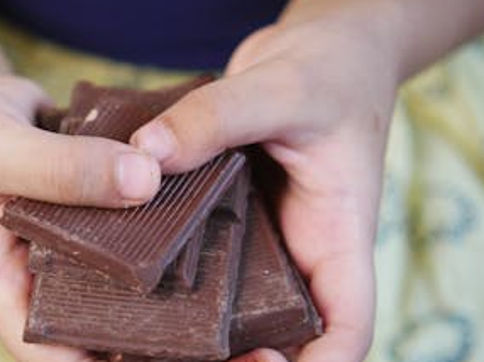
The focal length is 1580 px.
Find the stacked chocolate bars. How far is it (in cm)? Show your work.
Pixel: (161, 257)
Endpoints: (39, 122), (290, 345)
Span in pixels = sqrt((290 - 39)^2 + (345 - 122)^2) = 336 px
Physical span: about 7.3 cm
Depth = focal length * physical span / span in pixels = 1580 * 7.3 / 336 = 34.3 cm
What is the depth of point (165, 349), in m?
0.34
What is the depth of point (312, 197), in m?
0.37
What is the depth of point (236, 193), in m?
0.35
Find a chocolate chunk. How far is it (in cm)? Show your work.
Pixel: (129, 227)
Endpoints: (22, 237), (239, 171)
Span in pixels = sqrt((239 - 22)^2 + (237 - 171)^2) = 227 px
Physical span: about 4.8 cm
Depth = focal length * physical span / span in pixels = 1580 * 4.8 / 227 = 33.4 cm
